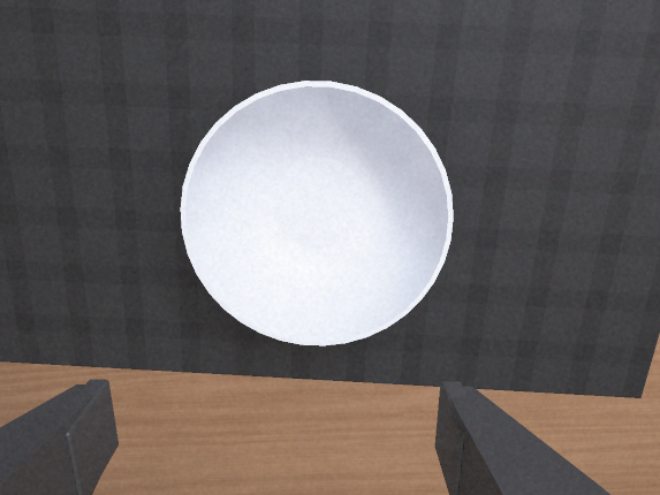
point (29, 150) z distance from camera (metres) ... 0.36
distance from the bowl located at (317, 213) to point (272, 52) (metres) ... 0.11
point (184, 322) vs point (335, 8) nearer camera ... point (335, 8)
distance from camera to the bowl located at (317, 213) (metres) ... 0.36
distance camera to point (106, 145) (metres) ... 0.36
